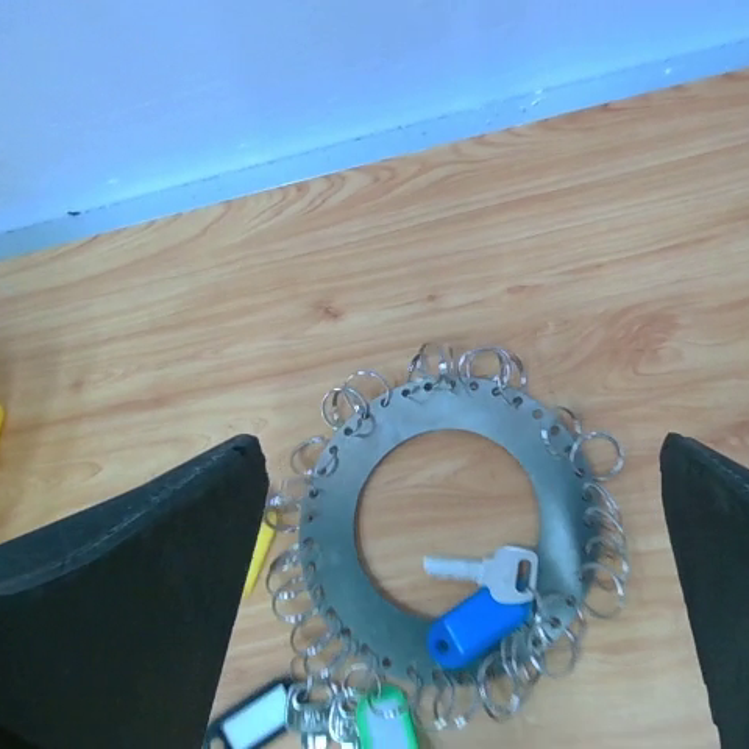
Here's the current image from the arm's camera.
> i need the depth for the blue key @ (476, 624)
Maybe 28.3 cm.
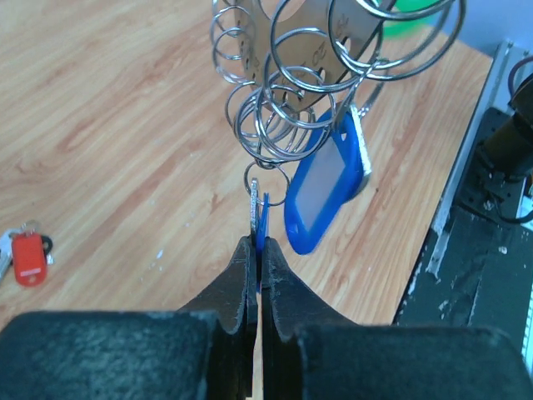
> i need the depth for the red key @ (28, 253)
Maybe 29.4 cm.
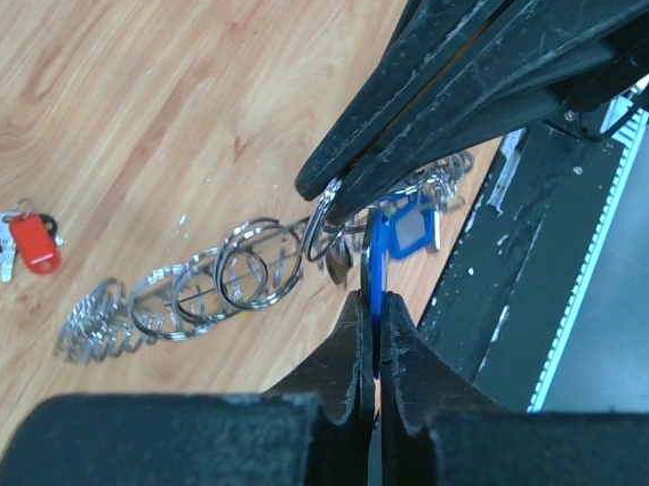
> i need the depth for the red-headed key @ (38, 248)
Maybe 36.1 cm.
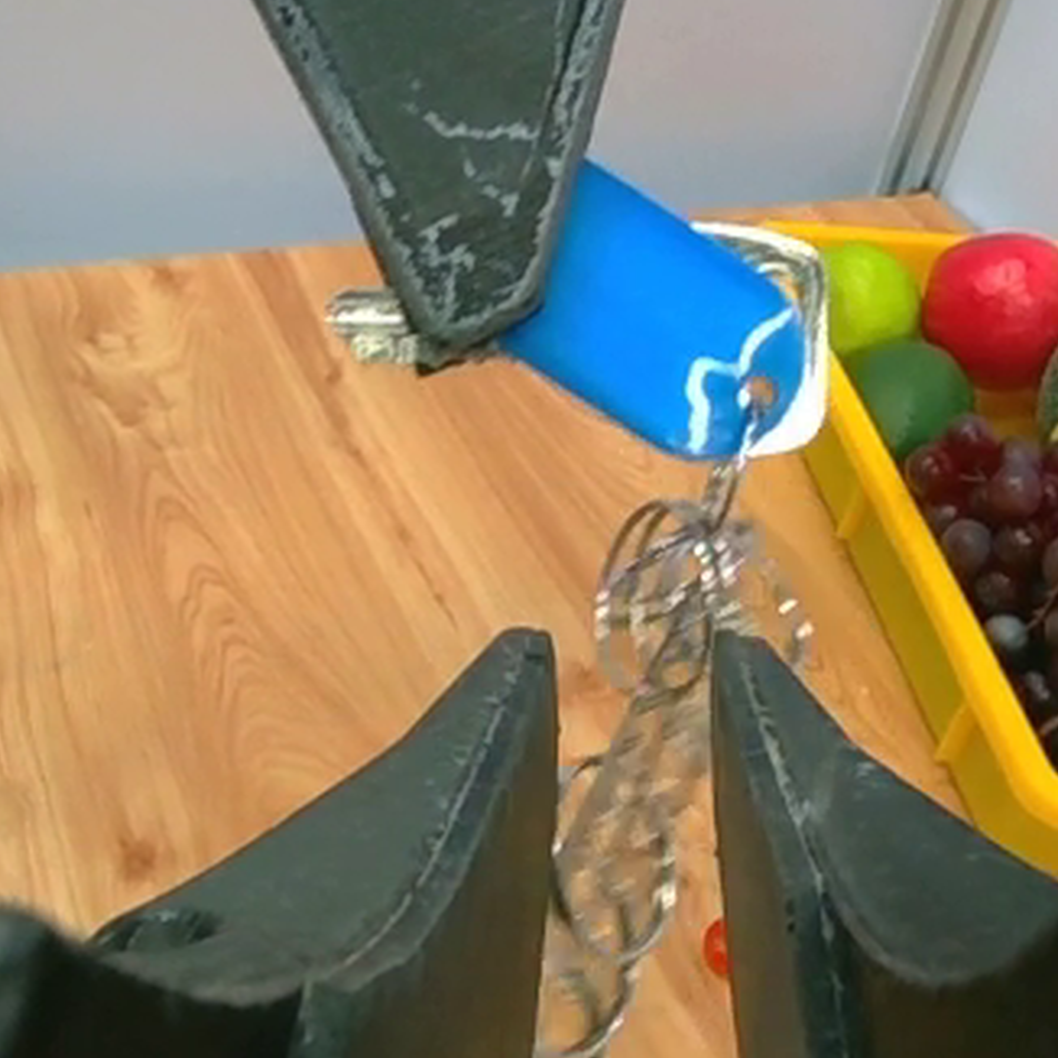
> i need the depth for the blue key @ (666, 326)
Maybe 14.6 cm.
